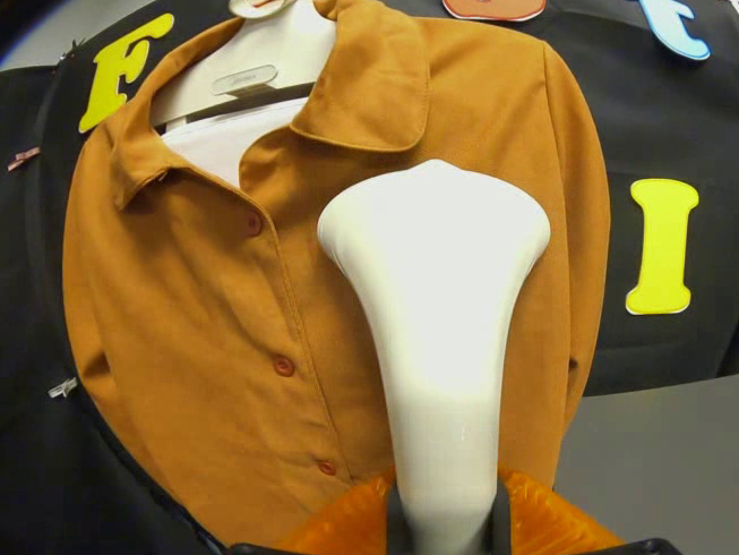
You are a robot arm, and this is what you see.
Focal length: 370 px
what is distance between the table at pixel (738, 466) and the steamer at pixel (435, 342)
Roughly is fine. 33 cm
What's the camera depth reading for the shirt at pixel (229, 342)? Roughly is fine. 23 cm
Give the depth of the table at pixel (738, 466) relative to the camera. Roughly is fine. 15 cm
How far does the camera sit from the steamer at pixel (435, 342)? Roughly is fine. 11 cm
